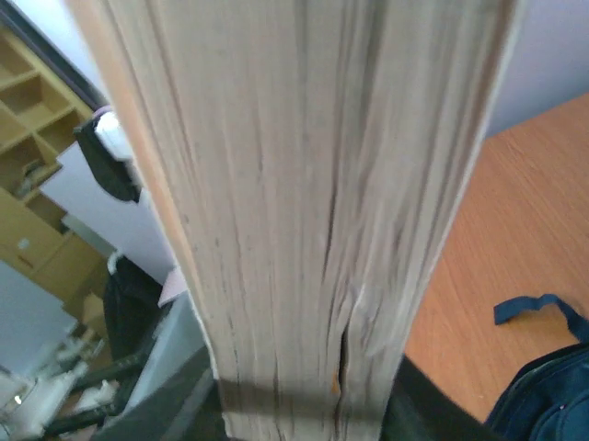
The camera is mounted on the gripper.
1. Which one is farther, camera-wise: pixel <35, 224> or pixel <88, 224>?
Pixel <35, 224>
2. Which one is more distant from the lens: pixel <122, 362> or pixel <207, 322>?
Pixel <122, 362>
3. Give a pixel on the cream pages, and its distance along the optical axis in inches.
<313, 211>, 2 in
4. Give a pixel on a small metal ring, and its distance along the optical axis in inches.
Not in this picture
